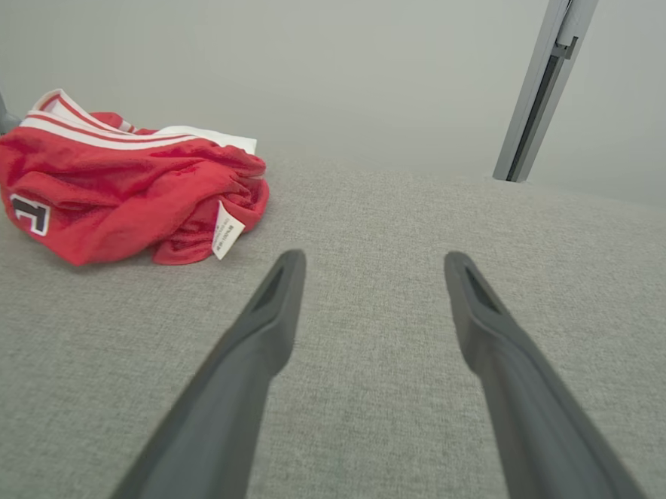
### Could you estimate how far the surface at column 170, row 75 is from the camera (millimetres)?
683 millimetres

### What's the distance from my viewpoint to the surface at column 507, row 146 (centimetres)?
64.3 centimetres

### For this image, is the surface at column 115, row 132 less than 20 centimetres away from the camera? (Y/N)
N

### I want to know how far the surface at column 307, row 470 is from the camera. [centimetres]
15.4 centimetres

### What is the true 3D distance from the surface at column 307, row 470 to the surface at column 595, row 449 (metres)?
0.129 metres

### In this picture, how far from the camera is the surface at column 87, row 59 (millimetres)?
693 millimetres

